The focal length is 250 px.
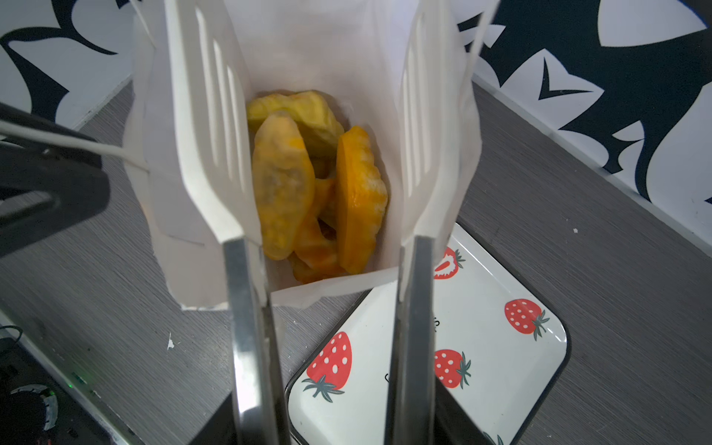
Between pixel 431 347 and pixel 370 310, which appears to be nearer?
pixel 431 347

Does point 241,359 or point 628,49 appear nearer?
point 241,359

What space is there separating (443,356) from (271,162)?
1.091 ft

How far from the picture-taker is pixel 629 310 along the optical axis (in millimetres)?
380

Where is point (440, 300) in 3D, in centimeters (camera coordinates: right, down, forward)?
(14.7, 10.3, 36.3)

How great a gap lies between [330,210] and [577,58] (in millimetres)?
417

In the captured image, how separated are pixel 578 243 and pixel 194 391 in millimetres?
604

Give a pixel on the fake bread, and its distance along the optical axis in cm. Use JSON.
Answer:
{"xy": [283, 181], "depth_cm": 21.1}

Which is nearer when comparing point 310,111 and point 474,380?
point 310,111

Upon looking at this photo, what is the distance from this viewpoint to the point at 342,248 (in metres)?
0.264

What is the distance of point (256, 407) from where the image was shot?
6.2 cm

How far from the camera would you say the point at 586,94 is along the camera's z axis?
0.384 metres

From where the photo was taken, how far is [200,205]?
6.7cm

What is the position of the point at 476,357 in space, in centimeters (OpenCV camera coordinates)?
(19.3, 17.5, 35.3)

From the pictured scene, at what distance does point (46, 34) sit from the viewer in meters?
0.358

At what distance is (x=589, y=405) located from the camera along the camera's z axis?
1.157ft

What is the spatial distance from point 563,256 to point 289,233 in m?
0.432

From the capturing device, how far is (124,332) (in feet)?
1.125
